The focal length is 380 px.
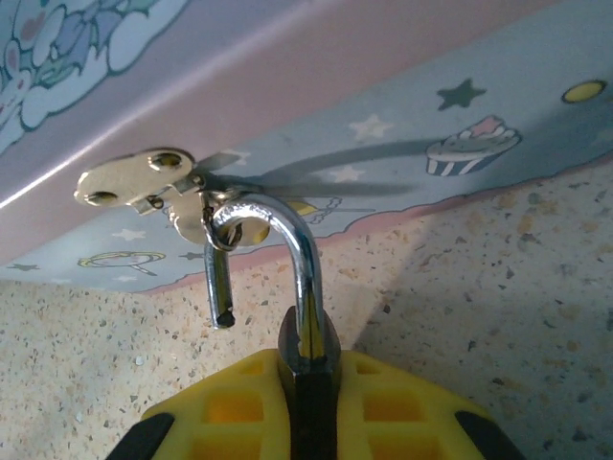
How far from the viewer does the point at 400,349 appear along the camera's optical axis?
0.095m

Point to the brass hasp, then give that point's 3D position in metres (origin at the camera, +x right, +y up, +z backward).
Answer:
(135, 177), at (-0.027, 0.009, -0.059)

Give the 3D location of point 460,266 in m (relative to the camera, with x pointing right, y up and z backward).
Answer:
(0.038, -0.008, -0.093)

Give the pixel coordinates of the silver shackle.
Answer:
(287, 240)

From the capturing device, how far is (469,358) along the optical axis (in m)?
0.087

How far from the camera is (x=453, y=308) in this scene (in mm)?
91

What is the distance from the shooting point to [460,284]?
9.2cm

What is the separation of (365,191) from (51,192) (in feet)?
0.186

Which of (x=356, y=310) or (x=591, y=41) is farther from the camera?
(x=356, y=310)

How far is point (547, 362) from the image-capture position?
0.260 ft

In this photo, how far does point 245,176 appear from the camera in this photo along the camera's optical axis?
0.225ft

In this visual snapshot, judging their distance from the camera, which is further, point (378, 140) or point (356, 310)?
point (356, 310)

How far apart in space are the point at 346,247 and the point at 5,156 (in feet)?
0.261

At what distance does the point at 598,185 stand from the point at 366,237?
5.5 centimetres

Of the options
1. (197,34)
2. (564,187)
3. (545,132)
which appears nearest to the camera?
(197,34)

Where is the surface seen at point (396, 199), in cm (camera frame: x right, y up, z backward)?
(2.0, 0.8, -8.4)

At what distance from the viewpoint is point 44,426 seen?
16.3cm

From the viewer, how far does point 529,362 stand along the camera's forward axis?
81 millimetres

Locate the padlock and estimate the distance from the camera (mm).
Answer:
(309, 347), 72 mm

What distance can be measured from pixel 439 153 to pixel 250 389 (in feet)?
0.187

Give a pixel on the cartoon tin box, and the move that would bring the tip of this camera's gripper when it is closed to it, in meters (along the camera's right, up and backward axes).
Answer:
[287, 86], offset (-0.004, 0.053, 0.047)
